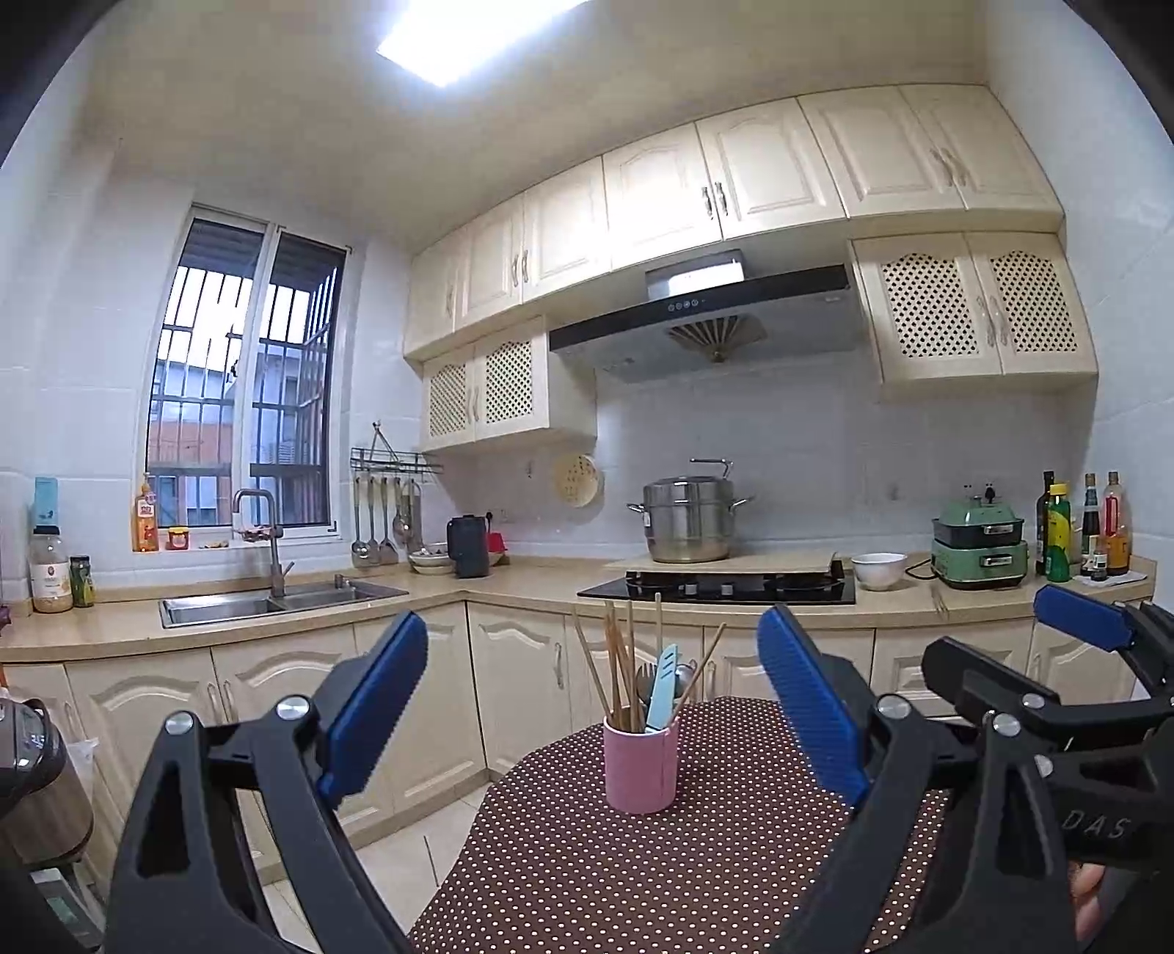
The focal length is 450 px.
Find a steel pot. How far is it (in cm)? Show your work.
Position in the image: (687, 511)
Endpoints: (646, 543), (733, 494)
Apparent size = sqrt((733 - 646)^2 + (543 - 494)^2) = 100 px
Physical size ≈ 29.0 cm
Distance from the camera = focal length * physical size / apparent size = 450 * 29.0 / 100 = 130.5 cm
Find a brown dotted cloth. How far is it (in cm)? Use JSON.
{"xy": [552, 872], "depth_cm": 30.3}
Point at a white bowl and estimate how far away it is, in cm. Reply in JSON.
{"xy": [878, 571], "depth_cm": 93.3}
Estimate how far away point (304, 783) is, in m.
0.06
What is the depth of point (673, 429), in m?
1.65
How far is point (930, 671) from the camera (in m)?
0.10
